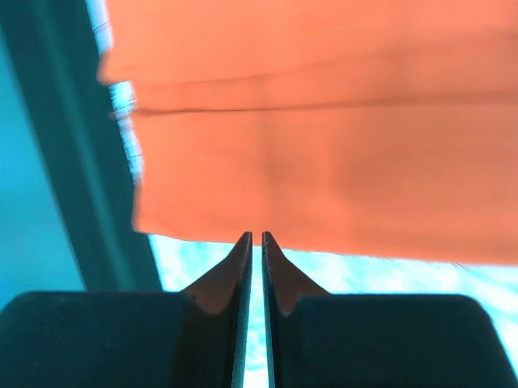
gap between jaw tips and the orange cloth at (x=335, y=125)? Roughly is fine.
Close to 0.10 m.
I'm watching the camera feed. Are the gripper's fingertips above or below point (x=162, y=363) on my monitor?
In the picture, the gripper's fingertips are above point (x=162, y=363).
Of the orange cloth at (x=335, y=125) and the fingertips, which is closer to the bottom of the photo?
The fingertips are closer to the bottom edge than the orange cloth at (x=335, y=125).
